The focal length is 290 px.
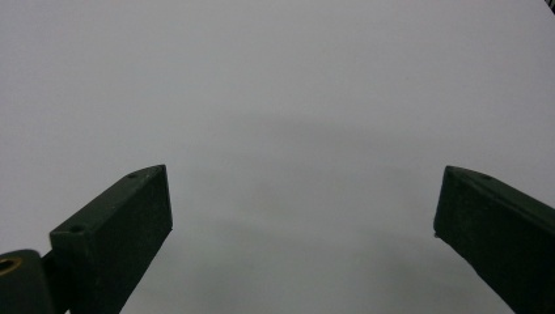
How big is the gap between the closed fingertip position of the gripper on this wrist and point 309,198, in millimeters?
17

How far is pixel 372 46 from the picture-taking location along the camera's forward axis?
0.647ft

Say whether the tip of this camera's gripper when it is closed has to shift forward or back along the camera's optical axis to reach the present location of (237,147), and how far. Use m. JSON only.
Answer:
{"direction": "forward", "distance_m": 0.030}

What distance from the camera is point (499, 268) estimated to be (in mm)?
68

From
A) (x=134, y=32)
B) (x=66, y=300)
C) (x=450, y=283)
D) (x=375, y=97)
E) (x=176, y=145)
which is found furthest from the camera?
(x=134, y=32)

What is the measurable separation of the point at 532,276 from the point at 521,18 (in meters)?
0.246

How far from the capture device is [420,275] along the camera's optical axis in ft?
0.340

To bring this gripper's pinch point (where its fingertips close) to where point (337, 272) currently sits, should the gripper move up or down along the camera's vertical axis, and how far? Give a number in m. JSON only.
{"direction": "down", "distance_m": 0.036}

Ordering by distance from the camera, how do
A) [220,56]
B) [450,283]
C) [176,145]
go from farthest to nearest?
[220,56]
[176,145]
[450,283]

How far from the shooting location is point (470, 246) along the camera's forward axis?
0.250 feet

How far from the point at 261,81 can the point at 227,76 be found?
2.2cm

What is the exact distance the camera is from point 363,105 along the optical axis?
160mm

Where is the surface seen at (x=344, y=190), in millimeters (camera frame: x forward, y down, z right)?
(126, 15, 30)

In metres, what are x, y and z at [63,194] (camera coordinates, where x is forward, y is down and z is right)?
(0.127, 0.017, -0.096)

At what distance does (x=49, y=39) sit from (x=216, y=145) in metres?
0.174

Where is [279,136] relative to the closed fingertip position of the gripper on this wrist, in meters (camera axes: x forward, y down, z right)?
(0.034, -0.017, -0.008)

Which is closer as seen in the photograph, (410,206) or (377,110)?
(410,206)

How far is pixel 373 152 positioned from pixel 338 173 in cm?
2.3

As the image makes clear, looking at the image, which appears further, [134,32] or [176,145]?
[134,32]

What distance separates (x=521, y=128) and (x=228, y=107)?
15.6 centimetres

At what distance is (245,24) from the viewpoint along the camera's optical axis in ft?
0.717

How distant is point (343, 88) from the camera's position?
0.169 metres

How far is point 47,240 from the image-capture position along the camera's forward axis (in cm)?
11.4

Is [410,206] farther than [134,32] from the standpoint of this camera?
No

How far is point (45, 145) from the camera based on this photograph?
14.5 cm

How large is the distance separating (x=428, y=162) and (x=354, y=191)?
41 millimetres

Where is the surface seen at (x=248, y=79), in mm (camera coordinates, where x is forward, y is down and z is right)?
(176, -48, -18)
